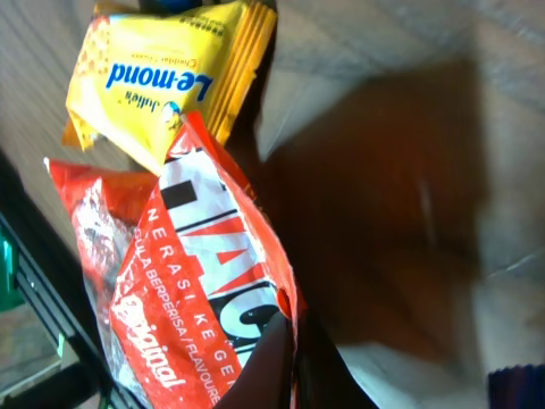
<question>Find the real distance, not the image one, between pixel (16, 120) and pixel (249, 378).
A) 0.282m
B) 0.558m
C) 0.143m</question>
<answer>A</answer>
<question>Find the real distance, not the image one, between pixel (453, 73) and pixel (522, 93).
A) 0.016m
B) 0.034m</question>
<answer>A</answer>
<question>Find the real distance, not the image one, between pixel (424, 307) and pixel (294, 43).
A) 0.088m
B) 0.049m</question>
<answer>A</answer>
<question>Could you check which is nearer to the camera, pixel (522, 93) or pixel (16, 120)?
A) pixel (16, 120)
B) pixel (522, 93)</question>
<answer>B</answer>
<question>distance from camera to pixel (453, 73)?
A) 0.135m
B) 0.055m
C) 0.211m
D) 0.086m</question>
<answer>D</answer>
